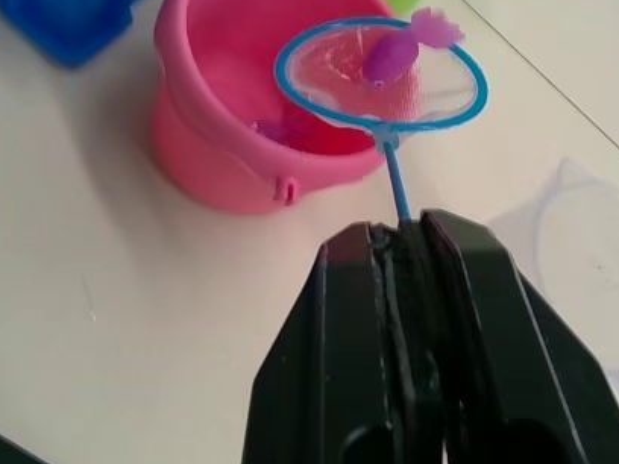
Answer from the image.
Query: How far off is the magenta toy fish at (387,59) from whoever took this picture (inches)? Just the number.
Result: 8.5
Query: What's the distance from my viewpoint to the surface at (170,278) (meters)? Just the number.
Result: 0.292
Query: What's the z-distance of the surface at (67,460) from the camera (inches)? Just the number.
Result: 10.0
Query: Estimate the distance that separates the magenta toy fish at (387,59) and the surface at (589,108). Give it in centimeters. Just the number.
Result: 32.3
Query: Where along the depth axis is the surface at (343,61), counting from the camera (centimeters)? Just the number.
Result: 21.8
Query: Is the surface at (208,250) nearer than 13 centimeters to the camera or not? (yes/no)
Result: no
